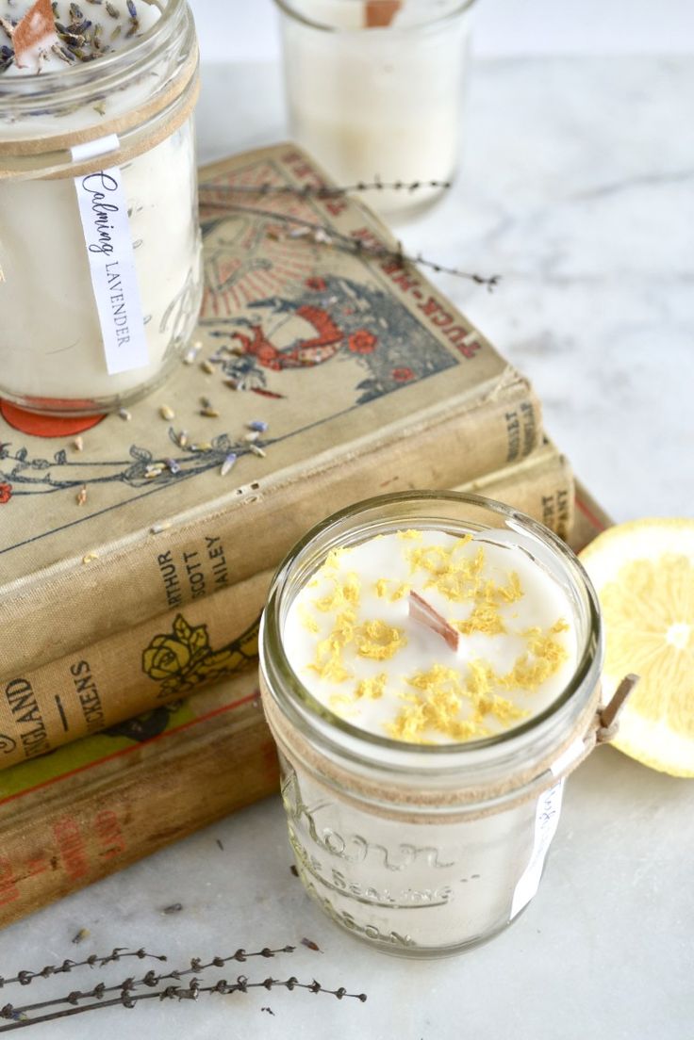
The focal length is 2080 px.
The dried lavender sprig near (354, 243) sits 0.642 m from the camera.
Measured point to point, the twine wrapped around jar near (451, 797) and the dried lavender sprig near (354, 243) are 0.219 m apart.
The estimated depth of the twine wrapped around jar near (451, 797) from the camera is 0.484 m.
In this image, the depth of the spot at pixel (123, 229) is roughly 0.534 m.
